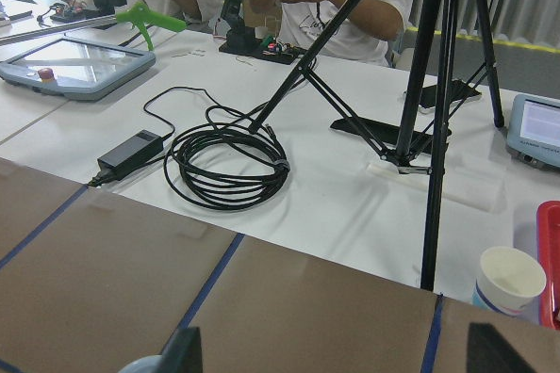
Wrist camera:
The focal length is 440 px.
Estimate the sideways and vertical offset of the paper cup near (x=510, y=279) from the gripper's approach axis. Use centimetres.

Right 22.2 cm / down 9.2 cm.

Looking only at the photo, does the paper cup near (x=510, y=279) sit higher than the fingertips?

Yes.

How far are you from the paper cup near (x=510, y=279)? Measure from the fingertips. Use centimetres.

About 40.2 cm.

